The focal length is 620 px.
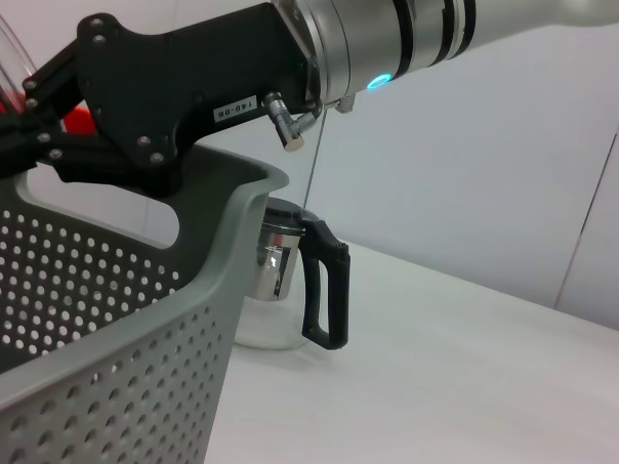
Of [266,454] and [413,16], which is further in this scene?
[266,454]

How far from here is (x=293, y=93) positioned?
0.974 ft

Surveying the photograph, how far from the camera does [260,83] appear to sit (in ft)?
0.939

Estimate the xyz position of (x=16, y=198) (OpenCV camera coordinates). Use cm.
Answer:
(-17.7, -2.0, 37.8)

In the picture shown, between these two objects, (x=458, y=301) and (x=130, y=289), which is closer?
(x=130, y=289)

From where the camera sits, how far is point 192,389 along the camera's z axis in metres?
0.270

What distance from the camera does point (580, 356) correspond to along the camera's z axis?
71.0 centimetres

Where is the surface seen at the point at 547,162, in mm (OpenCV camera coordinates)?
(320, -94, 851)

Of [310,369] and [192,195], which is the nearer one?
[192,195]

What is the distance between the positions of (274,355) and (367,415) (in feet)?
0.333

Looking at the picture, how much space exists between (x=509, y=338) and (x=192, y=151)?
0.510 m

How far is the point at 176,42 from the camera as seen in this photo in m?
0.281

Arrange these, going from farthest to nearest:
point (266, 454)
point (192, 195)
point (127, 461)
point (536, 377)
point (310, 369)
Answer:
point (536, 377) → point (310, 369) → point (266, 454) → point (192, 195) → point (127, 461)

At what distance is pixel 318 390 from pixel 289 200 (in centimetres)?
49.2

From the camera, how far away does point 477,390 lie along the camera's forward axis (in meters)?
0.569

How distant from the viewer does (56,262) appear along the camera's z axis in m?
0.377

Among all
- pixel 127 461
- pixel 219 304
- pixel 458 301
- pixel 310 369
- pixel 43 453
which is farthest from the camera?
pixel 458 301

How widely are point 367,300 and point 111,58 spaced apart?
505 mm

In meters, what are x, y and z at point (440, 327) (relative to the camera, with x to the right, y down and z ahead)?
(0.146, 0.107, 0.702)

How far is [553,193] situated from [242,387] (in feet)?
1.841

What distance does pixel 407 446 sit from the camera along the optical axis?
458 millimetres

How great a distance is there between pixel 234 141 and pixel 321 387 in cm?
39.7

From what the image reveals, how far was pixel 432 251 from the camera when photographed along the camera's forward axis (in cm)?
93.2
